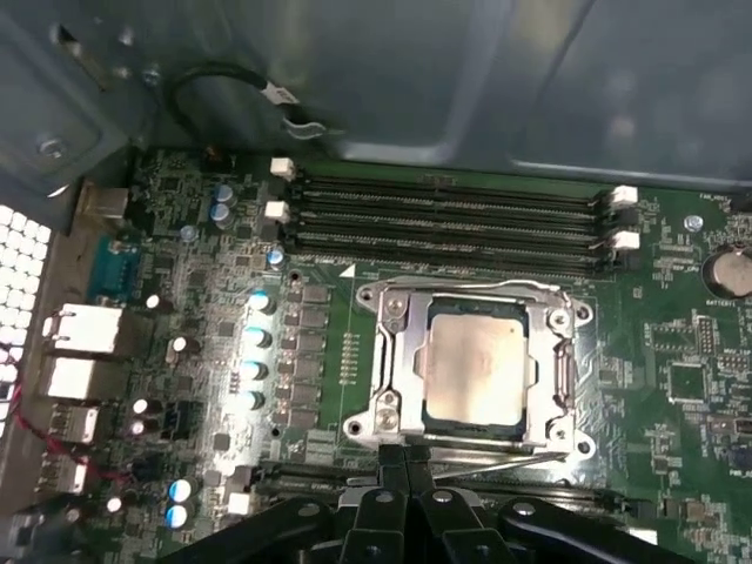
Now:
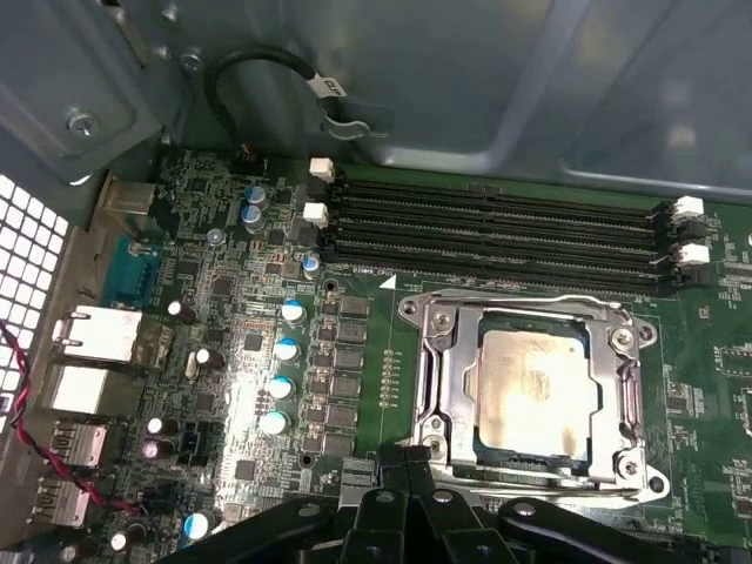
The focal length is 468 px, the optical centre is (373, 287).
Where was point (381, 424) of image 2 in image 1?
[341, 400]
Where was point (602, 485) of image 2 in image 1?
[535, 449]
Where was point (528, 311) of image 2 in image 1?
[474, 296]
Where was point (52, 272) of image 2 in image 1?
[39, 276]
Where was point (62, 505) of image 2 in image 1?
[64, 476]
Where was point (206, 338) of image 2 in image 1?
[183, 327]
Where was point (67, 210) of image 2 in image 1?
[49, 218]
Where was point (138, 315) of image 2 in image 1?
[118, 311]
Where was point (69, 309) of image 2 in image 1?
[57, 308]
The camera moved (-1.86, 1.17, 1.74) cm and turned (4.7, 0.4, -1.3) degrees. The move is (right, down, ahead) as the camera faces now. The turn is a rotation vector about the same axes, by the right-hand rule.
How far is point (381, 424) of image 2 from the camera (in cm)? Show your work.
In image 1: (341, 400)
Lens distortion: small
With the camera's turn undone = (341, 400) rotated by (-4.7, -0.4, 1.3) degrees = (334, 441)
Shift in x = 334 − 381 = -47 px
Pixels from centre = 334 − 373 = -39 px
Depth = (focal length × move right − pixels from centre × move ahead) / shift = (468 × (-1.86) − (-39) × 1.74) / (-47) = (-870.48 − (-67.86)) / (-47) = -802.62 / (-47) = 17.1 cm
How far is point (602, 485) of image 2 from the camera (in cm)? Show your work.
In image 1: (535, 449)
Lens distortion: small
With the camera's turn undone = (535, 449) rotated by (-4.7, -0.4, 1.3) degrees = (532, 497)
Shift in x = 532 − 602 = -70 px
Pixels from centre = 532 − 373 = 159 px
Depth = (focal length × move right − pixels from centre × move ahead) / shift = (468 × (-1.86) − 159 × 1.74) / (-70) = (-870.48 − 276.66) / (-70) = -1147.14 / (-70) = 16.4 cm
